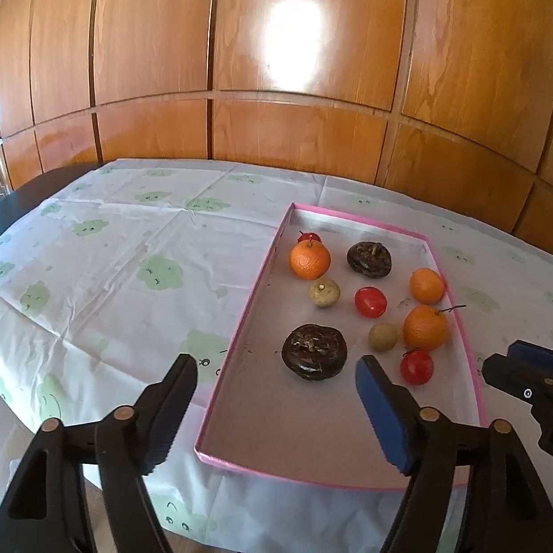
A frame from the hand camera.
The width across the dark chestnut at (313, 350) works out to 1.8 in.
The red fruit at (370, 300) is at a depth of 8.9 in.
